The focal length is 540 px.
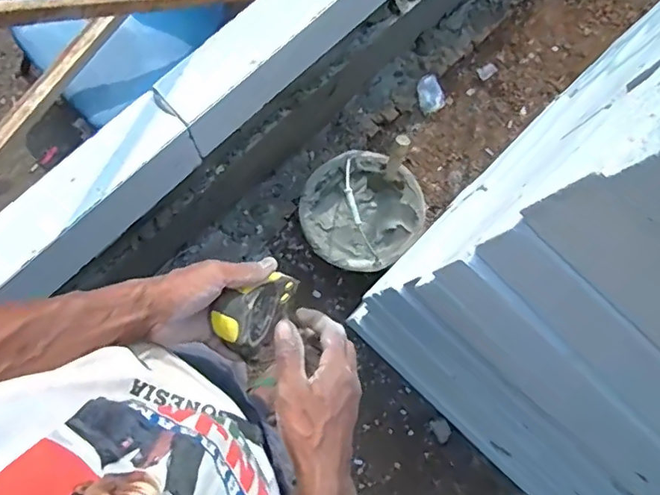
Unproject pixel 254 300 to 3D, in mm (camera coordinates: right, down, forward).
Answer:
(-81, 55, 560)

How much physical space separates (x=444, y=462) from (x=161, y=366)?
1102 mm

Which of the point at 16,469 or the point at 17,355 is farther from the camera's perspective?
the point at 17,355

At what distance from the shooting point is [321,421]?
468 mm

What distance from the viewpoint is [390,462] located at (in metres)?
1.420

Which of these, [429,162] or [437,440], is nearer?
[437,440]

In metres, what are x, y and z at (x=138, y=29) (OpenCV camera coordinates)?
(-0.491, -0.558, 1.315)

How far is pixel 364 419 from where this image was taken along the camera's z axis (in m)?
1.429

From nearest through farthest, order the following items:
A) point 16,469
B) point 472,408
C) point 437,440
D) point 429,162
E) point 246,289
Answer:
point 16,469 < point 246,289 < point 472,408 < point 437,440 < point 429,162

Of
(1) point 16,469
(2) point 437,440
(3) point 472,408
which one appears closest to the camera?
(1) point 16,469

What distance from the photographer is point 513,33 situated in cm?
164.4

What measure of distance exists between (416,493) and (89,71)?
1352 mm

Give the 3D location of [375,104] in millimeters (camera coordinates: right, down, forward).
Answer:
(126, -414, 1543)

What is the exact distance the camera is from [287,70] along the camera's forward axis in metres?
1.080

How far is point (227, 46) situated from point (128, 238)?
17.50 inches

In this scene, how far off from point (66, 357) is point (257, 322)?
0.193m

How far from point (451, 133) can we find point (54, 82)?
107.6cm

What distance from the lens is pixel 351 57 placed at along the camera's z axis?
127.8cm

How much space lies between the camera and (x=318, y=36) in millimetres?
1070

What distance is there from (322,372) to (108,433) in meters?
0.221

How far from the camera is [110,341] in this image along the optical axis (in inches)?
19.06

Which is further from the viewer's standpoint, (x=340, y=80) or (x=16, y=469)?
(x=340, y=80)

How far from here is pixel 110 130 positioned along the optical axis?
2.957 ft
